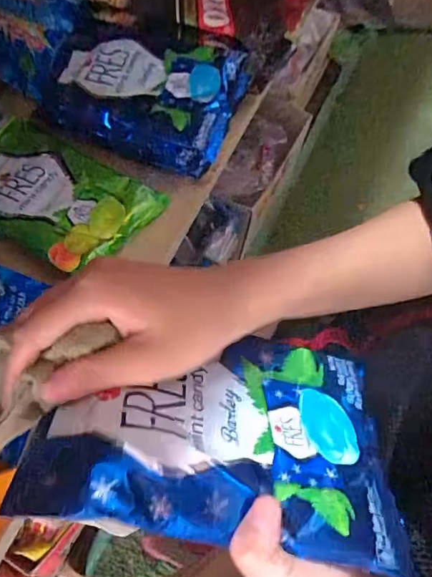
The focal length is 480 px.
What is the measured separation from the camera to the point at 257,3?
64.4cm

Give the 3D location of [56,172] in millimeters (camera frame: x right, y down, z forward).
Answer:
(-170, -118, 507)

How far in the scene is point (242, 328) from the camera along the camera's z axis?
0.843ft

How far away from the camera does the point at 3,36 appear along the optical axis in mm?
555

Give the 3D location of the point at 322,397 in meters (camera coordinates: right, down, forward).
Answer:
(0.063, 0.068, 0.291)

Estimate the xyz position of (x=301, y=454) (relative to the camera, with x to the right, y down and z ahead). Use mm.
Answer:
(46, 92, 257)

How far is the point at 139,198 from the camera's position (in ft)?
1.634

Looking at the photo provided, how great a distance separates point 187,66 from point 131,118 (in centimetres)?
8.6

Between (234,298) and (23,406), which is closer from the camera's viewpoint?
(23,406)

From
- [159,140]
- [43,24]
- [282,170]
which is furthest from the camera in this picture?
[282,170]

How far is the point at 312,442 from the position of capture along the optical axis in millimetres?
265

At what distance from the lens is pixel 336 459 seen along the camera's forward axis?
261 mm

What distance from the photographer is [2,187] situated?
0.501 m

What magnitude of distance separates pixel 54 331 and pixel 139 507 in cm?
9.4

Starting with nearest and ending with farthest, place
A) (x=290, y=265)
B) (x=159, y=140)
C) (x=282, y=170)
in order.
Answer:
(x=290, y=265) < (x=159, y=140) < (x=282, y=170)

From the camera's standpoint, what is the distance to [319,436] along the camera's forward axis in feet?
0.886

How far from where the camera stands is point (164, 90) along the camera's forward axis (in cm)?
52.5

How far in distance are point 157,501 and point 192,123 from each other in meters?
0.394

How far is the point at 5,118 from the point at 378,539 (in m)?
0.548

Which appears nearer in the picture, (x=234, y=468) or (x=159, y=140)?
(x=234, y=468)

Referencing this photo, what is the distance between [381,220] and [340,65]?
114.9 cm

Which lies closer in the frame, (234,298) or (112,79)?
(234,298)

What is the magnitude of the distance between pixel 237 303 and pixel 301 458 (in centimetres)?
9.1
